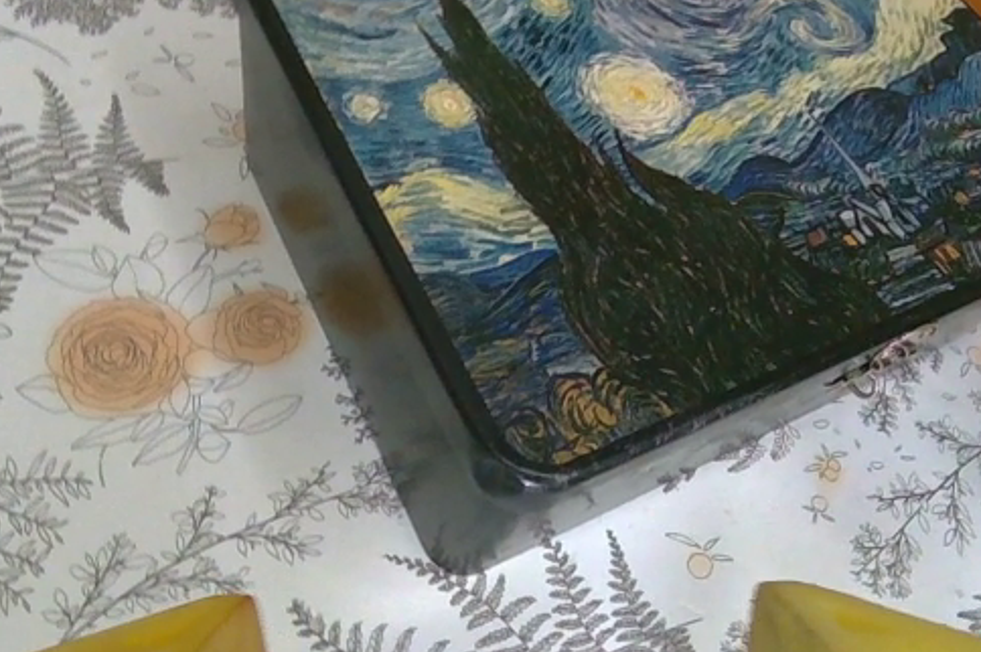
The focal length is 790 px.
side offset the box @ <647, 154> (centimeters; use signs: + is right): 3.8
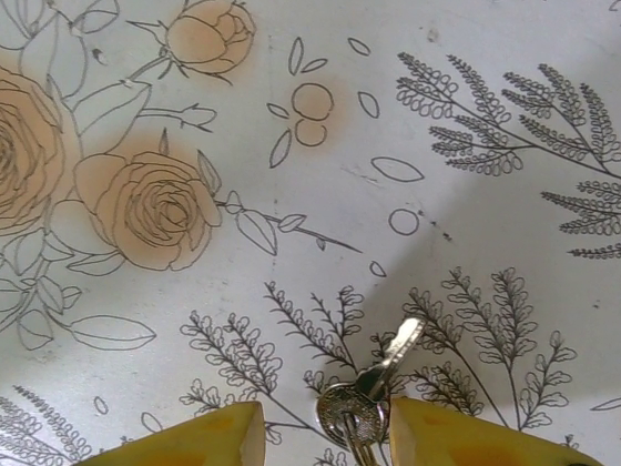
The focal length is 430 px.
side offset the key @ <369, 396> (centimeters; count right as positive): 0.9
